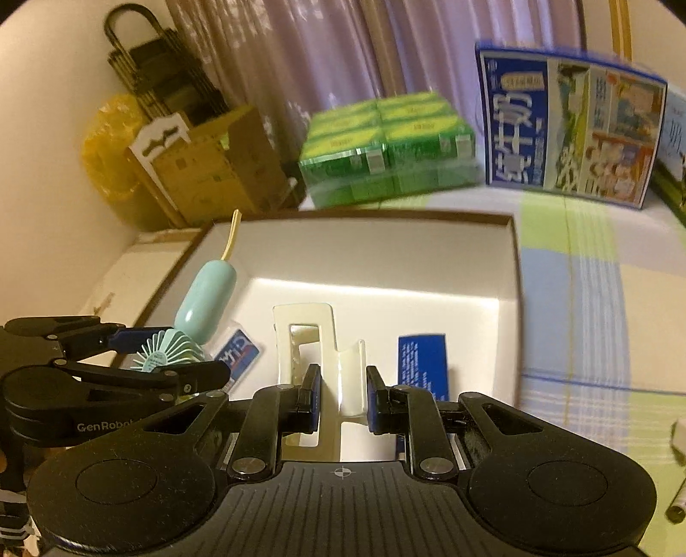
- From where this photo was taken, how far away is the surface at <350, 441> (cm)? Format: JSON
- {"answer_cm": 26}
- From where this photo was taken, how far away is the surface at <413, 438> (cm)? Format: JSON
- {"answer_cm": 7}
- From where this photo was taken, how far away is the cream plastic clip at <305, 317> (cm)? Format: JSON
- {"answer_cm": 15}
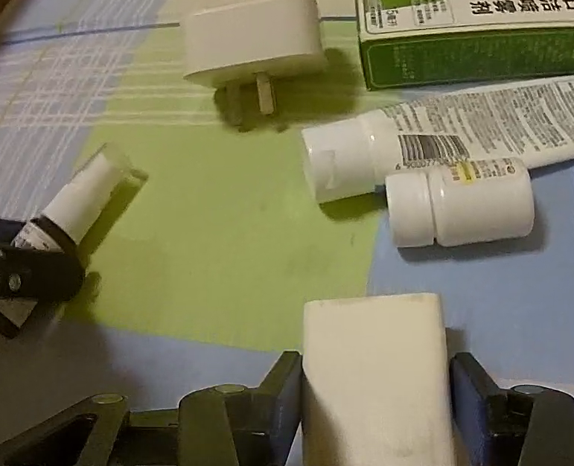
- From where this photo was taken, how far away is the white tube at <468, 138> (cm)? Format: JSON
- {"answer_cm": 20}
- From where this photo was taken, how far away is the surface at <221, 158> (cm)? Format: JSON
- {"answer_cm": 23}
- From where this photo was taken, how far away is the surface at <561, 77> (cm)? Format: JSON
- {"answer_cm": 21}
